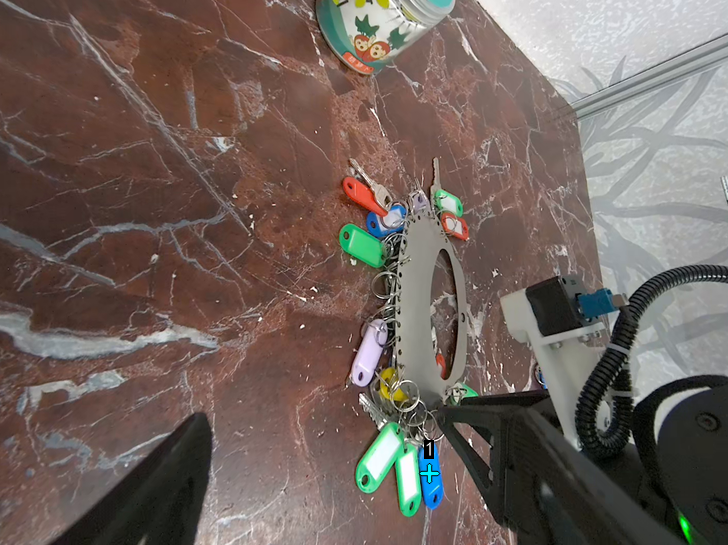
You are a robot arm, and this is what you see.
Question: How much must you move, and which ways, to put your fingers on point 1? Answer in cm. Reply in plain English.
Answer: 5.7 cm right, 20.2 cm down and 10.9 cm forward to reach point 1.

